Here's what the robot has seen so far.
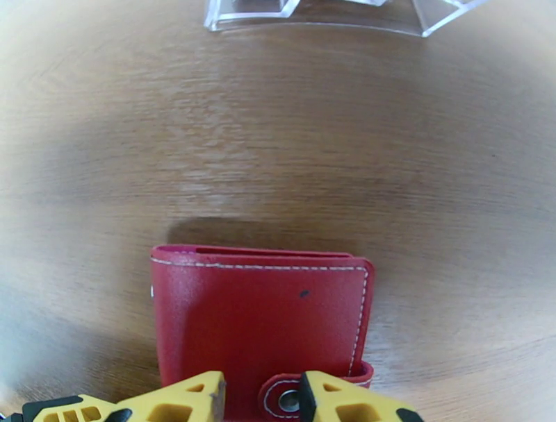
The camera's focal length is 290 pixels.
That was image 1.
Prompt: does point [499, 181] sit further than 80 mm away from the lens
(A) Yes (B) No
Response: A

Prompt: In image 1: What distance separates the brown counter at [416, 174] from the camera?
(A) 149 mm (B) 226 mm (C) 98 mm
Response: C

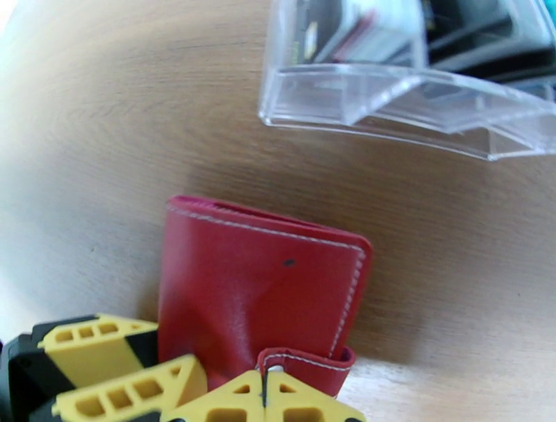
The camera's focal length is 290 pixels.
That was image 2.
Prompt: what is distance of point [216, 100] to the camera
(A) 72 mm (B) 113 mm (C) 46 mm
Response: B

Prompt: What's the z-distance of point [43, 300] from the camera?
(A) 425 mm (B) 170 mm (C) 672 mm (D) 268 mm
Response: B

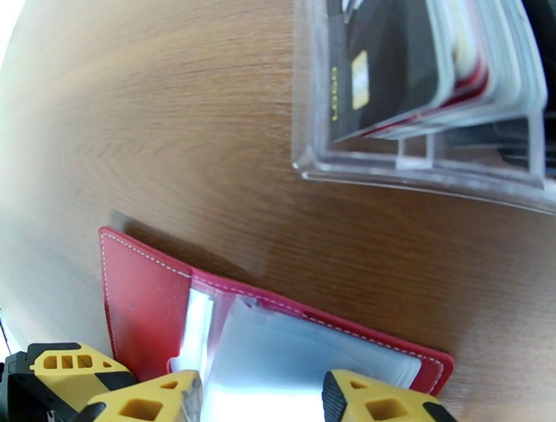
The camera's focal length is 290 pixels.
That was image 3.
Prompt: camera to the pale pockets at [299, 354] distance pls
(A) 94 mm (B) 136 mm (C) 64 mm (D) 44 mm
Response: A

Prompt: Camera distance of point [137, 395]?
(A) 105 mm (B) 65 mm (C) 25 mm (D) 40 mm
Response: B

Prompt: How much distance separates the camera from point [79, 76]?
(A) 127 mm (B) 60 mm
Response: A

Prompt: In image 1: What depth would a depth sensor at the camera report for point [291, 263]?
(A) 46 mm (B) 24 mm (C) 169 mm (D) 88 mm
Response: D

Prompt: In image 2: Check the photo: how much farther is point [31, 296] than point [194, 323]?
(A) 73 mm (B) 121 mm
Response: A

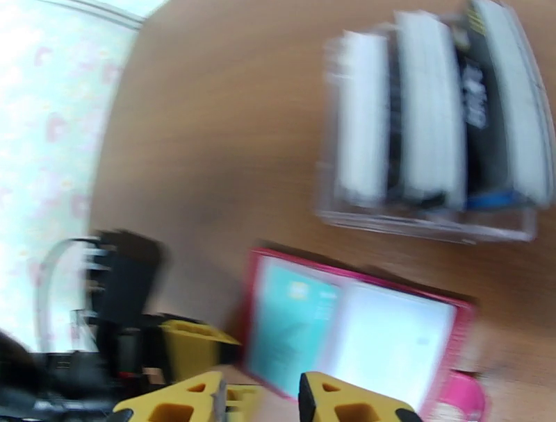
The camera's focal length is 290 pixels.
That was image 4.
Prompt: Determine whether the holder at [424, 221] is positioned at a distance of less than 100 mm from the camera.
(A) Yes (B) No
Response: B

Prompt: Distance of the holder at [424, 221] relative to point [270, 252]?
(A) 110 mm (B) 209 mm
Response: A

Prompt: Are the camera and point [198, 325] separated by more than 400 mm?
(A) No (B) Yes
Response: A

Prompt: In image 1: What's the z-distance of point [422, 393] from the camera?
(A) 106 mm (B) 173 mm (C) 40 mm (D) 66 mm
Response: A

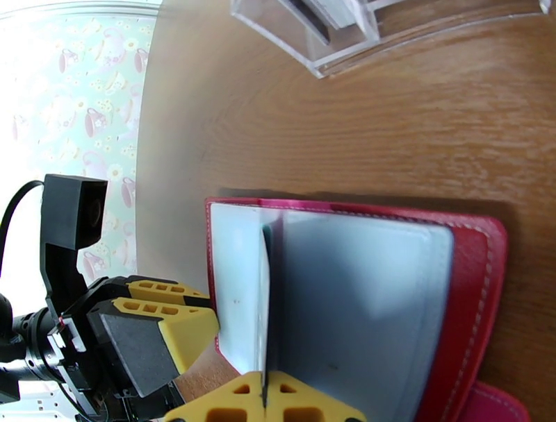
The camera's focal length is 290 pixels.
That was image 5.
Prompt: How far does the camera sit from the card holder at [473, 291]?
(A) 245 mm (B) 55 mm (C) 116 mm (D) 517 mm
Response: B

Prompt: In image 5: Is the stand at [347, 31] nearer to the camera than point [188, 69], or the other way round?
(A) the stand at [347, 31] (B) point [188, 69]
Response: A

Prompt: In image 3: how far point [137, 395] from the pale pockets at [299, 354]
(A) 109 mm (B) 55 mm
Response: B

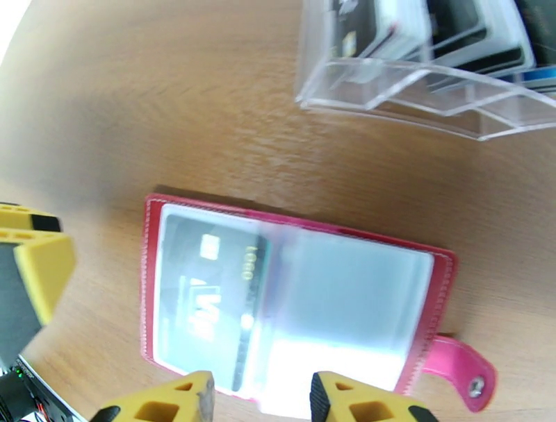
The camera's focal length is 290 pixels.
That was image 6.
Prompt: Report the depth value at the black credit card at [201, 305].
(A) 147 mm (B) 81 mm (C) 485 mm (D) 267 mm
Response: A

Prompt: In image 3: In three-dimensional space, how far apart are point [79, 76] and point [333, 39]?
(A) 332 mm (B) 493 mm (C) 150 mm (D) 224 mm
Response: C

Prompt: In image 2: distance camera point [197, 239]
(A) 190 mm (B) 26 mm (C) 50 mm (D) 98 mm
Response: D

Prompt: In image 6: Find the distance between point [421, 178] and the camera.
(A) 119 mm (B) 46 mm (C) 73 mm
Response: A

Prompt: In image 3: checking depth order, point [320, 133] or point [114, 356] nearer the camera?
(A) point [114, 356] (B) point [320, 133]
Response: B

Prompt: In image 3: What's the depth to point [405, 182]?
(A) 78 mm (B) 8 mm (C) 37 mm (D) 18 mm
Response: A

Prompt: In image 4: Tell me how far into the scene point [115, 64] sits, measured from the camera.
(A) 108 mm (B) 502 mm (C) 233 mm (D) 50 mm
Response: B

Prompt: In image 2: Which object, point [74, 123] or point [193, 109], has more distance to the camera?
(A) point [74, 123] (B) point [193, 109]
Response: A

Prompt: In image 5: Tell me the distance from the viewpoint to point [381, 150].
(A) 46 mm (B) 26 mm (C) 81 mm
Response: C

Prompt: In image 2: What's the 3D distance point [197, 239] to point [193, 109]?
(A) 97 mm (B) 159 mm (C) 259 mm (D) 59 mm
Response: D

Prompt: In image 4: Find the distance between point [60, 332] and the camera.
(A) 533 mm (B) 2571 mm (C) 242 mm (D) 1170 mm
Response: A

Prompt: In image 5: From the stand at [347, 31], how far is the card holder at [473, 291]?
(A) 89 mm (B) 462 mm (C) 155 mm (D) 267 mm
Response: A

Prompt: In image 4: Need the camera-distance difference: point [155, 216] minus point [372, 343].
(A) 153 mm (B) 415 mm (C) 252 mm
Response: A

